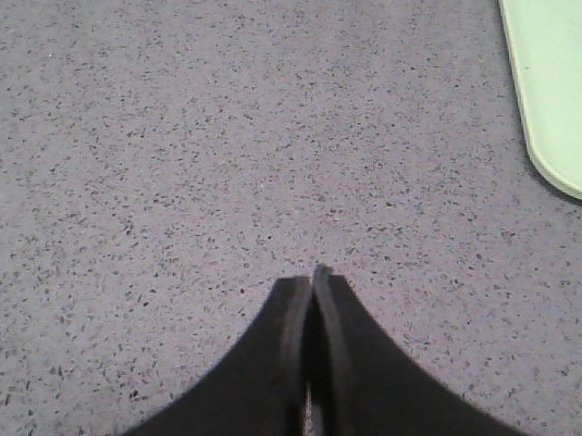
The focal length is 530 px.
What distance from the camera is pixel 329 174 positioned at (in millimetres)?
296

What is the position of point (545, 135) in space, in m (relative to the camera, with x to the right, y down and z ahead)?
(0.158, -0.051, 0.326)

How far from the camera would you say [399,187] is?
29.5cm

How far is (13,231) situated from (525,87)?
12.46 inches

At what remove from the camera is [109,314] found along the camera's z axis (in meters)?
0.243

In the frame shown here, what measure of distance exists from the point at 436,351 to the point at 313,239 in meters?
0.078

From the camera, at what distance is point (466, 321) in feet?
0.833

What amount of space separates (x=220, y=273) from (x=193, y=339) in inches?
1.33

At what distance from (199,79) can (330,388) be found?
28.1 cm

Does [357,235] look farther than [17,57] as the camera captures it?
No

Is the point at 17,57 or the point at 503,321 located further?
the point at 17,57

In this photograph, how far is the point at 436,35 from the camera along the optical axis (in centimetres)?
37.8

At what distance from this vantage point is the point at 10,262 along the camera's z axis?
25.5cm

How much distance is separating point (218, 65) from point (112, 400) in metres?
0.208

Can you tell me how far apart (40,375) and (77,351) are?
0.62 inches

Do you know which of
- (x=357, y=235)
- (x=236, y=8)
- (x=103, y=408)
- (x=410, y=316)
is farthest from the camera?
(x=236, y=8)

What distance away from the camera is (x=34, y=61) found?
0.329 m

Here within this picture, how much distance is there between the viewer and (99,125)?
305 mm

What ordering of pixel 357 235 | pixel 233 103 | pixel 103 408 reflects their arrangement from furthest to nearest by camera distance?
pixel 233 103, pixel 357 235, pixel 103 408

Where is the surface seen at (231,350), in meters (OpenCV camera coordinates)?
(-0.010, 0.021, 0.088)

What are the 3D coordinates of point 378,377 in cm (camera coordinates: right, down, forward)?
(1.2, 2.3, 7.7)

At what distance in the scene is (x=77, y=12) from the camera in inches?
14.13
